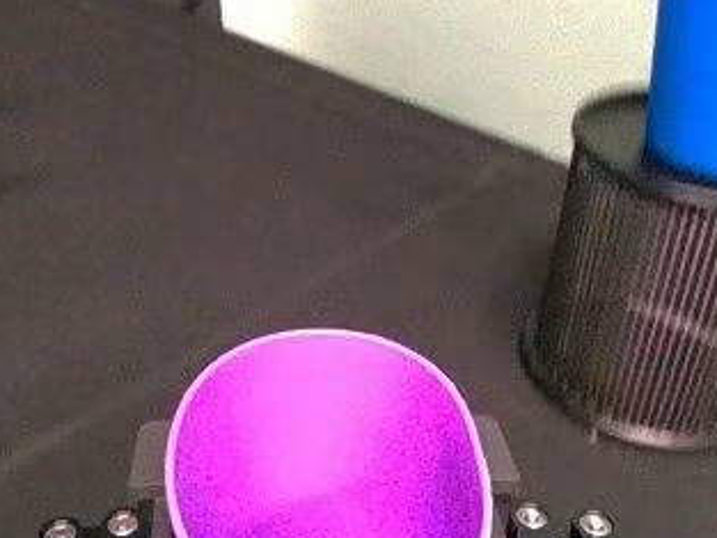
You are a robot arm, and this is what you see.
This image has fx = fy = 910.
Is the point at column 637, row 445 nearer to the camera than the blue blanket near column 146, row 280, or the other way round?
not in frame

